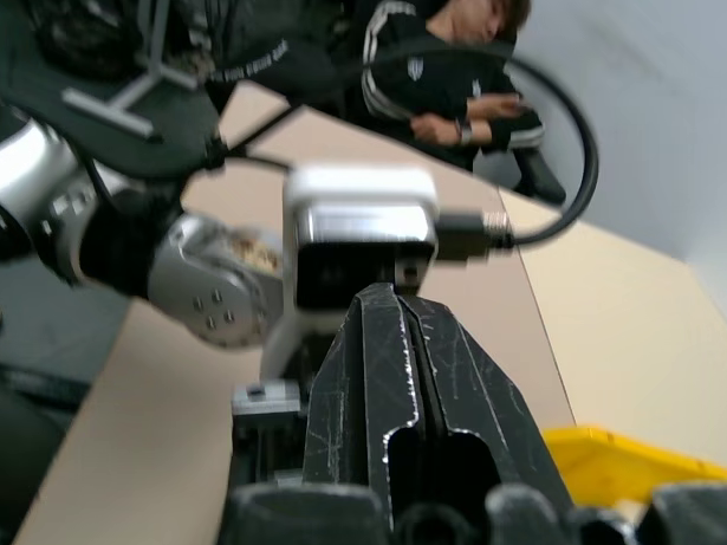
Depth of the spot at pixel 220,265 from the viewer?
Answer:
roughly 22.8 cm
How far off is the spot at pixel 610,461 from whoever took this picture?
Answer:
roughly 32.0 cm
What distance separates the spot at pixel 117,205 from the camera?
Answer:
roughly 23.5 cm
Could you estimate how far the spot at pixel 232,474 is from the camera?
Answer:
roughly 13.4 cm
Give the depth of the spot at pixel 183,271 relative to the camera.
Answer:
roughly 22.6 cm
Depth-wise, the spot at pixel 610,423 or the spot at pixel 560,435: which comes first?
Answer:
the spot at pixel 560,435
